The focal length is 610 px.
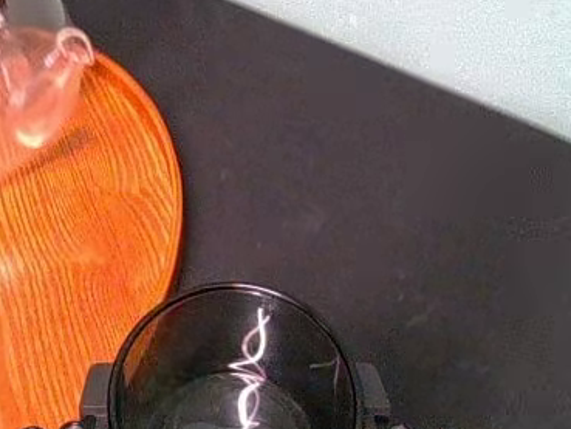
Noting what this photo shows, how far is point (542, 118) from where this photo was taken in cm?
35.8

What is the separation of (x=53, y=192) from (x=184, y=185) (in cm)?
6.5

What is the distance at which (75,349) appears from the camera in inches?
9.28

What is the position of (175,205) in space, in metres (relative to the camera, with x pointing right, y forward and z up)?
(-0.051, 0.280, 0.004)

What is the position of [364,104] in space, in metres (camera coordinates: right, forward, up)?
(0.044, 0.352, 0.062)

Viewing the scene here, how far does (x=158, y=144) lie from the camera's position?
0.310 meters

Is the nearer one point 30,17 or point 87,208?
point 30,17

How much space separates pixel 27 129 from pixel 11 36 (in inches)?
1.62

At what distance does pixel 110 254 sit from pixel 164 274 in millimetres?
32

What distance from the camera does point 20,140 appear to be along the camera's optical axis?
0.874 ft

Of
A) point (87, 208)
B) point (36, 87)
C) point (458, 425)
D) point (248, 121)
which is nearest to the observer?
point (458, 425)

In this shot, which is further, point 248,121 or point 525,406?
point 248,121

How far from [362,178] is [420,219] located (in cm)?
3.5

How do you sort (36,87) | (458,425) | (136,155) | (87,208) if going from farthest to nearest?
(136,155) > (87,208) > (36,87) > (458,425)

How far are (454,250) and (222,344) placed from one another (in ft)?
0.443

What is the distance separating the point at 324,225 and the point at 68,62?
13.6 centimetres

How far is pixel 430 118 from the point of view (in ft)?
1.142

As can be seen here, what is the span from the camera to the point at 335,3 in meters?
0.384

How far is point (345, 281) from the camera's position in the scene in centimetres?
27.2

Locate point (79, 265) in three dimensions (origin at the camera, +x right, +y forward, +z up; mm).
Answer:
(-91, 262, -23)

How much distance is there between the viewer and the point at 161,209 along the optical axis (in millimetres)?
286

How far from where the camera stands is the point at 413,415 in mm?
234

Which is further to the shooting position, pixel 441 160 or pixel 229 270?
pixel 441 160
